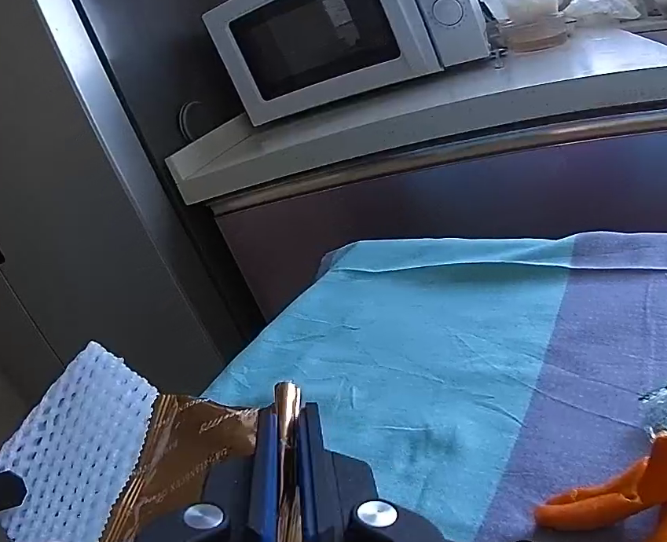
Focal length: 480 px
**Depth-wise, the gold-brown foil wrapper near (185, 453) or the microwave near (342, 27): which comes first?**
gold-brown foil wrapper

**Depth-wise, the spot at (457, 178) or the spot at (645, 23): which comes first?**
spot at (457, 178)

**Depth-wise, the spot at (624, 19) or the grey fridge near (4, 115): which comes first?**
grey fridge near (4, 115)

**Depth-wise, the spot at (95, 286) or the spot at (665, 487): which comes first?**
spot at (665, 487)

**Depth-wise, the spot at (6, 371) or the spot at (641, 271): which comes first?**
spot at (641, 271)

